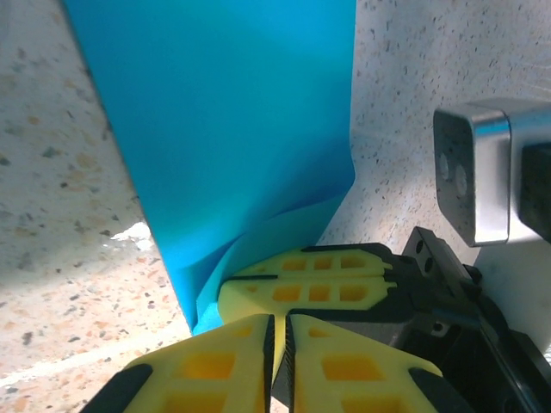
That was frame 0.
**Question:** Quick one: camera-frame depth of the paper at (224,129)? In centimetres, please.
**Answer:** Roughly 10.6 centimetres.

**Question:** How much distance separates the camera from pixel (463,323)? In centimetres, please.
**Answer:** Roughly 10.4 centimetres.

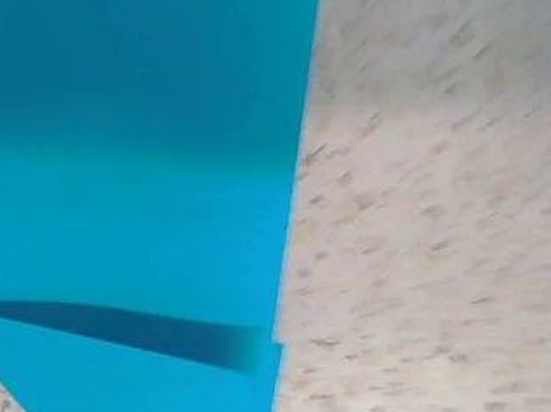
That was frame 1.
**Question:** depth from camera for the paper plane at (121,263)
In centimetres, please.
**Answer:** Roughly 18.2 centimetres.

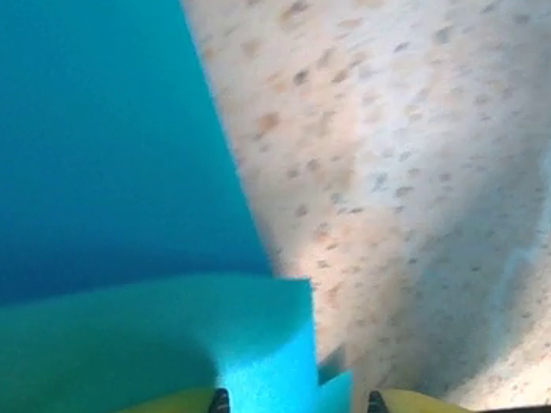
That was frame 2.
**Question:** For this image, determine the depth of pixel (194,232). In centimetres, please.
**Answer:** Roughly 9.0 centimetres.

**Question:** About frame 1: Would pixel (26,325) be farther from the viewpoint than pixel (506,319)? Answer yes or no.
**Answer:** No.

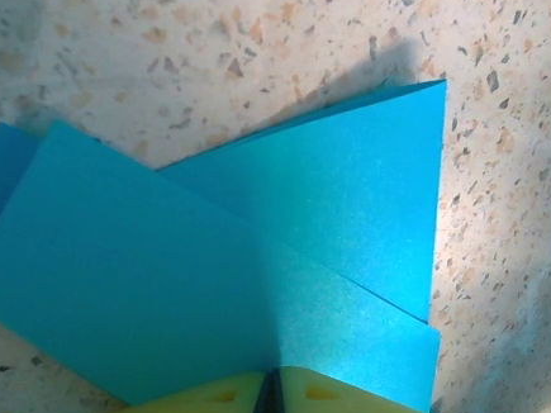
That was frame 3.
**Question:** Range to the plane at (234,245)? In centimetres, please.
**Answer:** Roughly 7.4 centimetres.

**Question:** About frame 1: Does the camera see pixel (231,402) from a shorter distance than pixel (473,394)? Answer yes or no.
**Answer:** Yes.

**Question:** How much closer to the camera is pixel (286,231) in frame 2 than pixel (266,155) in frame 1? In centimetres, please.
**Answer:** 7.4 centimetres.

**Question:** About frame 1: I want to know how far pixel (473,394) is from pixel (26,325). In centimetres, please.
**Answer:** Roughly 13.8 centimetres.

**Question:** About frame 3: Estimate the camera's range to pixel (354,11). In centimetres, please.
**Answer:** Roughly 7.4 centimetres.

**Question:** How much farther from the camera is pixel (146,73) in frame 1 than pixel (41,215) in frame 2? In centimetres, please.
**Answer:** 10.6 centimetres.

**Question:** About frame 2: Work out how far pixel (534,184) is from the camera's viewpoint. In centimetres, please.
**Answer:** Roughly 16.6 centimetres.

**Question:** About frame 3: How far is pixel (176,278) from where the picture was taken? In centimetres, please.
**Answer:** Roughly 7.0 centimetres.

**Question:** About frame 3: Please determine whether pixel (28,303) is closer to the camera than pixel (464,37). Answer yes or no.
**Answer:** Yes.

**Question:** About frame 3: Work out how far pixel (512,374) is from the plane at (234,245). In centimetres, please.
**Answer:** Roughly 13.4 centimetres.

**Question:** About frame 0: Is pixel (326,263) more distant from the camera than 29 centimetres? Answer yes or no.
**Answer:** No.

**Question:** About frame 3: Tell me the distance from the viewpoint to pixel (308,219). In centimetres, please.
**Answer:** Roughly 8.2 centimetres.

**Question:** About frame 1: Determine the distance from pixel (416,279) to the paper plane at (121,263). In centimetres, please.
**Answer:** Roughly 8.9 centimetres.

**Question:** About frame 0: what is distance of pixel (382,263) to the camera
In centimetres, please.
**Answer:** Roughly 13.0 centimetres.

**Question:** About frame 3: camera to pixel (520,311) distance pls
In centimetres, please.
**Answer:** Roughly 15.0 centimetres.

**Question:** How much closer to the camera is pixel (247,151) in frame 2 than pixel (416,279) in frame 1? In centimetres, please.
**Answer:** 11.7 centimetres.

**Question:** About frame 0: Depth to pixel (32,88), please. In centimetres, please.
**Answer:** Roughly 7.0 centimetres.

